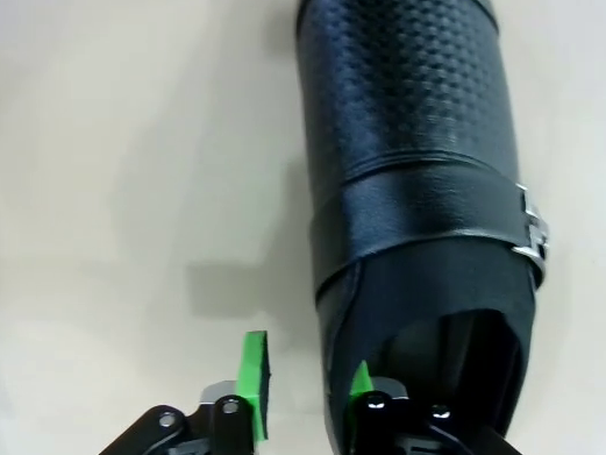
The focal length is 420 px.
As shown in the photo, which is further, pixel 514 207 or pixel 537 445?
pixel 537 445

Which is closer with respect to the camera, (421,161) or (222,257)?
(421,161)

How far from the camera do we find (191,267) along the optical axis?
192 millimetres

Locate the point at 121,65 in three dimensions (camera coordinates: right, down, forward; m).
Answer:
(-0.080, -0.073, 0.166)

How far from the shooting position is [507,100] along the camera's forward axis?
0.433 feet

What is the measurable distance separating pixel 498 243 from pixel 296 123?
104 millimetres

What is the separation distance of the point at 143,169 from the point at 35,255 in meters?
0.080

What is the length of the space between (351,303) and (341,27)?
8.5cm

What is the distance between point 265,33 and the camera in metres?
0.165

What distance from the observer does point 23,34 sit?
0.158 metres

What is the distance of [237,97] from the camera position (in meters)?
0.172

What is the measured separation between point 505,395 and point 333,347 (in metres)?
0.067

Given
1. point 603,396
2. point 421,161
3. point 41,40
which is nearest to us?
point 421,161

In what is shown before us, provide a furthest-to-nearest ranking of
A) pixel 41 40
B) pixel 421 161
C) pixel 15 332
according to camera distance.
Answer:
pixel 15 332 → pixel 41 40 → pixel 421 161

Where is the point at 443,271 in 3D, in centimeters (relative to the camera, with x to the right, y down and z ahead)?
(3.4, 1.0, 9.7)

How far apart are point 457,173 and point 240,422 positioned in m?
0.084

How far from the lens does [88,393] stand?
212mm

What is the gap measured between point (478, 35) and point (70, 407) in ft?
0.931

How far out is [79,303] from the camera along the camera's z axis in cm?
19.6

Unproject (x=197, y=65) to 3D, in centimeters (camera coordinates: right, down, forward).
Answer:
(-4.5, -7.0, 16.8)

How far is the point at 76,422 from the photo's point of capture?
0.218 metres

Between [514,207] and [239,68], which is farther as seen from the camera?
[239,68]

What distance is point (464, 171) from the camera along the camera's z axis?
107mm
